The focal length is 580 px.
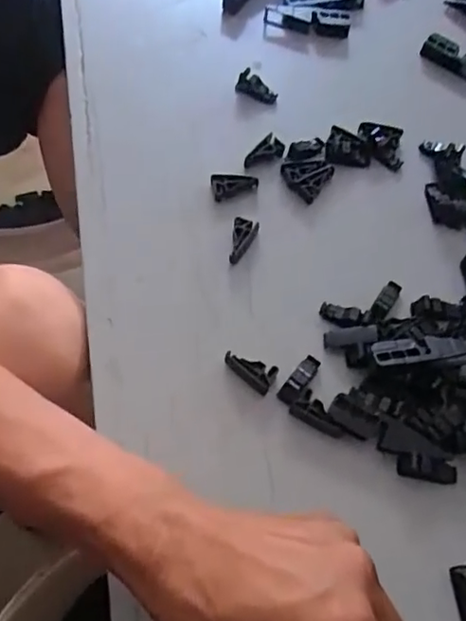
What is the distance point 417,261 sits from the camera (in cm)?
35.8

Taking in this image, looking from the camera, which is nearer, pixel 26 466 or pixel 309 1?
pixel 26 466

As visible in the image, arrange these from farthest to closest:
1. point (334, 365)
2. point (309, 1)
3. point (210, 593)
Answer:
point (309, 1) > point (334, 365) > point (210, 593)

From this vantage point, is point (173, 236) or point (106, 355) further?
point (173, 236)

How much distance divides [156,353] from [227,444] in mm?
63

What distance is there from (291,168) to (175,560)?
0.816 ft

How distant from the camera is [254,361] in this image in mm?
317

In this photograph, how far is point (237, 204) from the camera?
0.37m

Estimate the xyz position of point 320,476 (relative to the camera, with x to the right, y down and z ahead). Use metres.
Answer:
(0.045, 0.086, 0.302)

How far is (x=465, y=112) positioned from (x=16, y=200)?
2.498 feet

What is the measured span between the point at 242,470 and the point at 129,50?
35.0cm

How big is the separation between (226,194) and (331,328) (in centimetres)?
10.9

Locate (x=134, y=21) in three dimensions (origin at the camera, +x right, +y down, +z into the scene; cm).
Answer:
(-8.1, -23.7, 48.0)

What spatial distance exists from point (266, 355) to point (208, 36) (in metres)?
0.27

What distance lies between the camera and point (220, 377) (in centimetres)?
31.9

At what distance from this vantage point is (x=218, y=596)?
0.695ft

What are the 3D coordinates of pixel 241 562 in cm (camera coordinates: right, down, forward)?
(0.3, 9.5, 21.9)

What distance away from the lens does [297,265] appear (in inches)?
13.71

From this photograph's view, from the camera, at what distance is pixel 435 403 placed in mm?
310

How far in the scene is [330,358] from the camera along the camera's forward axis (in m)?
0.33

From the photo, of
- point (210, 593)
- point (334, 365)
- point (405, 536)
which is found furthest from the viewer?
point (334, 365)

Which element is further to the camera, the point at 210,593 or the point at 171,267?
the point at 171,267

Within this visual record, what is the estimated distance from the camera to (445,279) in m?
0.36
